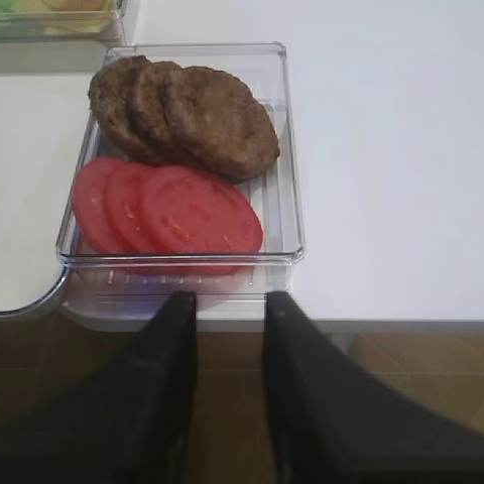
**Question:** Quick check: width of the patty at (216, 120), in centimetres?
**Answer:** 9.0 cm

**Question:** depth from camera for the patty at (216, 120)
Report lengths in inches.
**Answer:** 12.6 in

